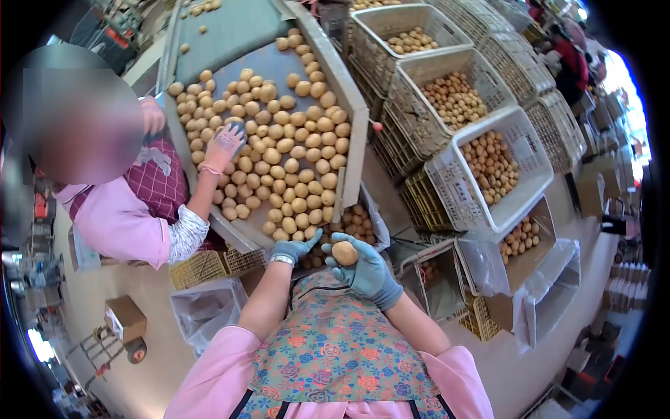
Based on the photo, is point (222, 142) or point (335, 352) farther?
point (222, 142)

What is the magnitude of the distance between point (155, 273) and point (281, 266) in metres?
1.744

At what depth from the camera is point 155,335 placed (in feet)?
4.879

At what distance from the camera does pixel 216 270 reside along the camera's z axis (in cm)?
121.8

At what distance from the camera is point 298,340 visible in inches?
11.19

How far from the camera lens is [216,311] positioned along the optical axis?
1.041 metres

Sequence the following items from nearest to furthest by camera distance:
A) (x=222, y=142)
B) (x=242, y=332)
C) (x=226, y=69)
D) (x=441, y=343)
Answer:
(x=242, y=332) < (x=441, y=343) < (x=222, y=142) < (x=226, y=69)

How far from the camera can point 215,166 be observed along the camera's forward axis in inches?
19.59

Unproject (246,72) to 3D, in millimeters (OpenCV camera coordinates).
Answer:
(-252, -442, 535)

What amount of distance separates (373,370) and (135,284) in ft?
7.654

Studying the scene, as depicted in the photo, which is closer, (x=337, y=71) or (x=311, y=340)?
(x=311, y=340)

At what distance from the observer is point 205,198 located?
49.4cm

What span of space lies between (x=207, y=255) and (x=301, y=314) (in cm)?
114.2

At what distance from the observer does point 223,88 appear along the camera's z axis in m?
0.600

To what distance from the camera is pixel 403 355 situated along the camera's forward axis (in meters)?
0.261

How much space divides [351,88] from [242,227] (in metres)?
0.519

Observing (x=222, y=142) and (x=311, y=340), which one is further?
(x=222, y=142)

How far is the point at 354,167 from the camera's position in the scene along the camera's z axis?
553 millimetres

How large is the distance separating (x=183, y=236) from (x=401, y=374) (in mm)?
537

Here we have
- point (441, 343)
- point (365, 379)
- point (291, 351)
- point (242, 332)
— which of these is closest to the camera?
point (365, 379)

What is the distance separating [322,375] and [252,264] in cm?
109.5

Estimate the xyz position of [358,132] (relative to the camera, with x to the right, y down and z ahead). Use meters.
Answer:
(0.083, -0.216, 0.540)

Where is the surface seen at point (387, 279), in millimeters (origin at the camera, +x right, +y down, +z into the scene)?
(123, 132, 414)
